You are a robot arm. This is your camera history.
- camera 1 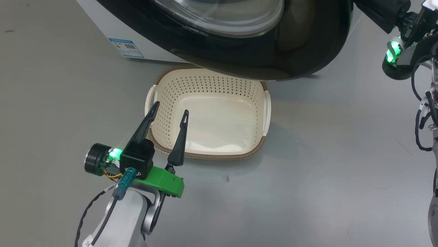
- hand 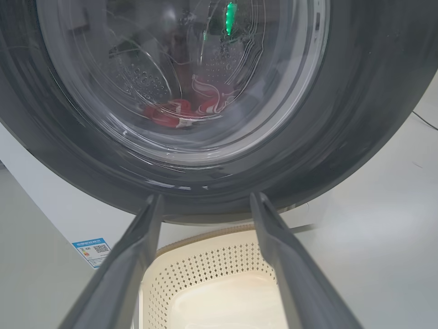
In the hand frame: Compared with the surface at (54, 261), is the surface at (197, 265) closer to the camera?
yes

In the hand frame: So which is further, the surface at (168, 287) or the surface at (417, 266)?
the surface at (417, 266)

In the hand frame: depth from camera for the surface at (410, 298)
17.2 in

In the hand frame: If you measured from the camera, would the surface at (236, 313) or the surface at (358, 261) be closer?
the surface at (236, 313)

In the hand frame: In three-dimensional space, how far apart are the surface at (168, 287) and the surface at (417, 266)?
20.4 in

